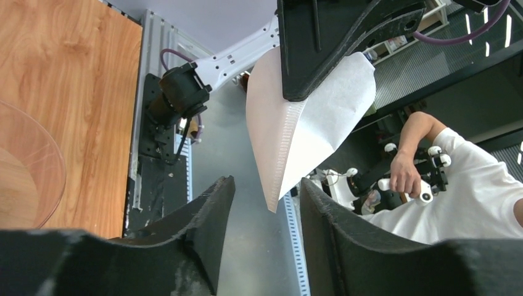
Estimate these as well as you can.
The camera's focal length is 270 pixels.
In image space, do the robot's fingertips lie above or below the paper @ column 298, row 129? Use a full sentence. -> In the camera image, the robot's fingertips are below the paper @ column 298, row 129.
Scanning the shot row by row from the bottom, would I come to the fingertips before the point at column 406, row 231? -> No.
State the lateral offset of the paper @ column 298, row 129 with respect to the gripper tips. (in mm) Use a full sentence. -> Laterally, the paper @ column 298, row 129 lies away from the gripper tips by 21 mm to the right.
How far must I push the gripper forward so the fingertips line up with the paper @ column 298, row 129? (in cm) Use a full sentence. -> Along the gripper's pointing direction, the paper @ column 298, row 129 lies ahead of the fingertips by 3.0 cm.
